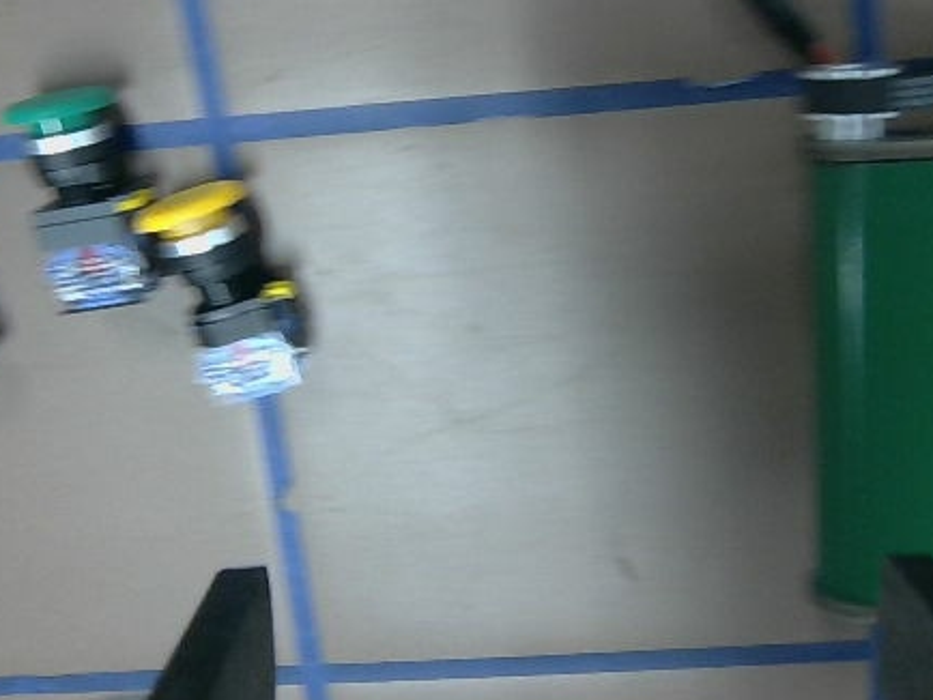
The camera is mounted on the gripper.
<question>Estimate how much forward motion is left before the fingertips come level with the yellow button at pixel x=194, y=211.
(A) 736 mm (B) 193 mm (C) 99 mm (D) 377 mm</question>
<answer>B</answer>
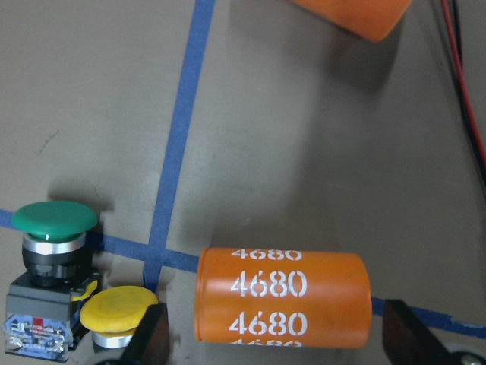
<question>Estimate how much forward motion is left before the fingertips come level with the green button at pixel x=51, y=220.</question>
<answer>13 mm.</answer>
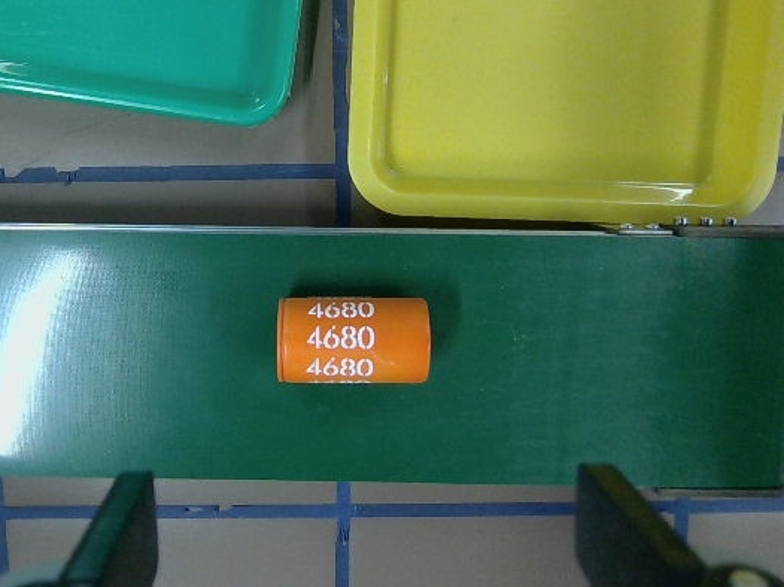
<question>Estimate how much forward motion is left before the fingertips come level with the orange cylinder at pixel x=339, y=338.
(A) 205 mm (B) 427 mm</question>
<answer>A</answer>
